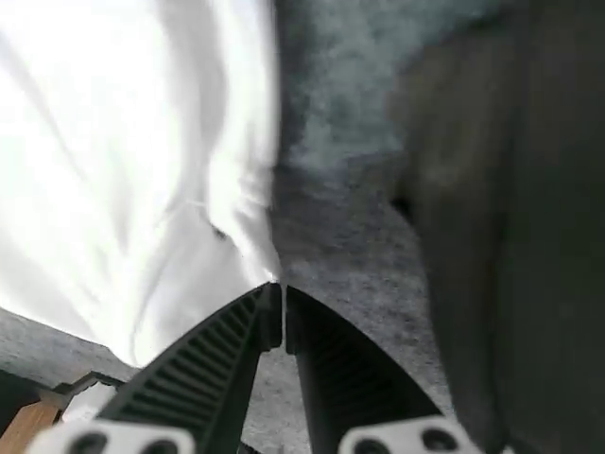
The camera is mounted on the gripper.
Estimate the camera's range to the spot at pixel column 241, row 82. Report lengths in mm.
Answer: 88 mm
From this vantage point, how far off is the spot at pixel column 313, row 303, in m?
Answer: 0.123 m
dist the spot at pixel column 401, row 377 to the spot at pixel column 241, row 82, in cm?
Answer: 7.1 cm
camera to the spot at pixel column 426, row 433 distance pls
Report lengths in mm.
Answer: 74 mm
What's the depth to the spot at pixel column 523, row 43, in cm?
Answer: 7.5 cm
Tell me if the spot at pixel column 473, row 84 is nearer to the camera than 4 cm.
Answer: no
